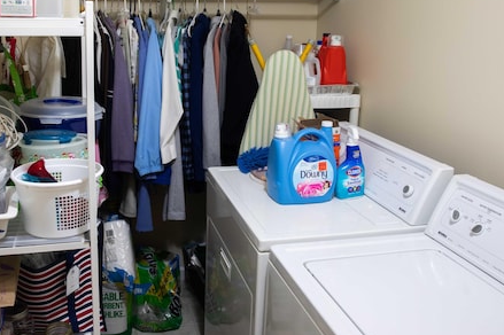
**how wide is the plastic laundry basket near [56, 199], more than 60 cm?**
no

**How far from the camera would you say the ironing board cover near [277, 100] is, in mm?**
2657 mm

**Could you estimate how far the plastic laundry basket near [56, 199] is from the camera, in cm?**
188.8 cm

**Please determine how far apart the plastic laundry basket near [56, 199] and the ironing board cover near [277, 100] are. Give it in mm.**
1106 mm

